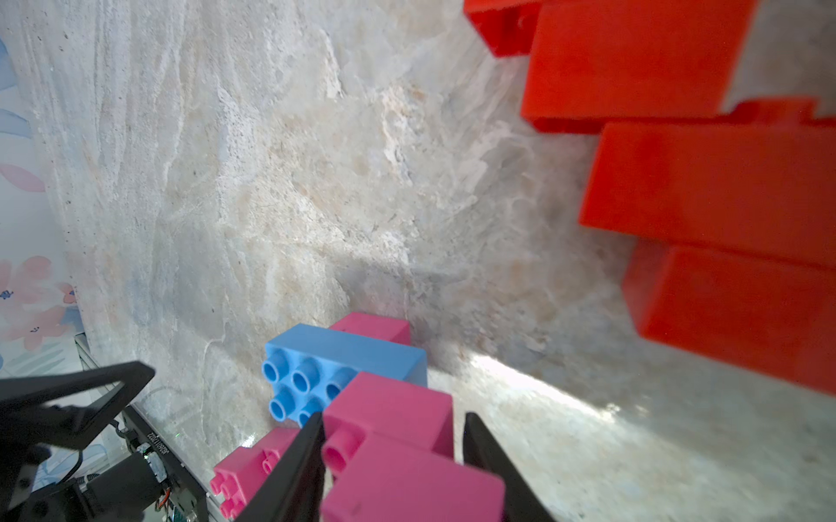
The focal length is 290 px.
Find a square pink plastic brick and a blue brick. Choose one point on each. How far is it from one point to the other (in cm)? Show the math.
Square pink plastic brick: pixel (384, 329), depth ≈ 12.6 cm
Blue brick: pixel (318, 357), depth ≈ 10.8 cm
Offset in the image plane ≈ 2.4 cm
Depth offset = 12.6 − 10.8 = 1.8 cm
Straight-line distance = √(offset in the image plane² + depth offset²) = √(2.4² + 1.8²) = 3.0 cm
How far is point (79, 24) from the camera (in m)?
0.231
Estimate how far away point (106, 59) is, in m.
0.221
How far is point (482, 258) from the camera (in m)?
0.107
